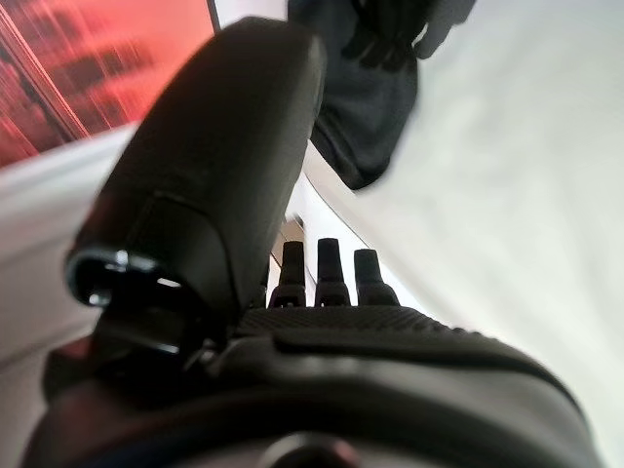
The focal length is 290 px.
> Distance of the black garment at [375, 88] from the lens? Use m.
0.356 metres
> How far does the camera sit from point [311, 18]? Use m.
0.344 metres
> What distance separates point [365, 110] from the camera? Use m.
0.378 metres
> Point [607, 87] — depth? Use m.
0.221 metres
> Quick one: point [526, 285] or point [551, 135], which is farther out from the camera?
point [526, 285]
> Range to point [362, 264]? Use m.
0.139 metres
> Please report the distance between the lens and point [514, 92]. Use m.
0.280 metres
